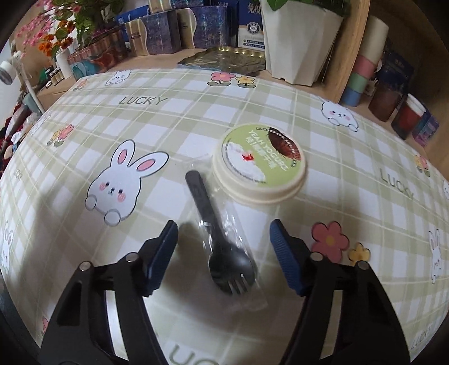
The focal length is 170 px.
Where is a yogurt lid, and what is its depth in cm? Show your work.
Position in the image: (258, 164)
Edge pixels: (212, 163), (305, 163)
Apparent size = 305 - 212 = 93 px
Actual size ≈ 8.3 cm
Distance from the camera = focal length * actual size / apparent size = 170 * 8.3 / 93 = 15.2 cm
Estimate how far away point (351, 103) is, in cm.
28.4
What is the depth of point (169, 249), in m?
0.095
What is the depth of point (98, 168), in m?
0.159
